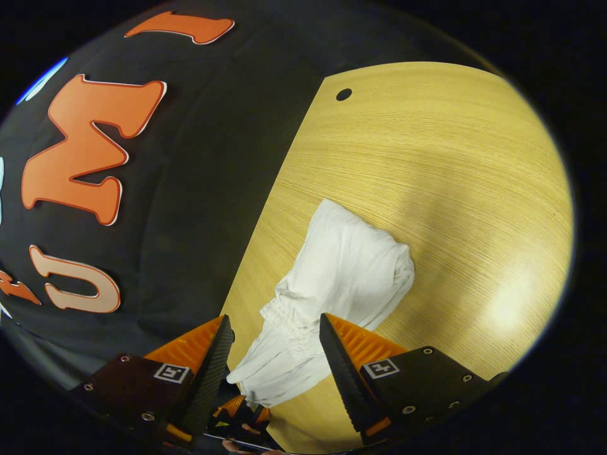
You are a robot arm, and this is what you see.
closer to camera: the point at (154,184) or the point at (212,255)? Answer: The point at (154,184), I think.
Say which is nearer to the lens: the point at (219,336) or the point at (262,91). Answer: The closer one is the point at (219,336).
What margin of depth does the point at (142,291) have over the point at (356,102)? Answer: Roughly 5.8 centimeters.
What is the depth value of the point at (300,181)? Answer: 48.2 centimeters or so.
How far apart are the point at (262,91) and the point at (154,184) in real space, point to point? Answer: About 36.9 centimeters, straight-line.
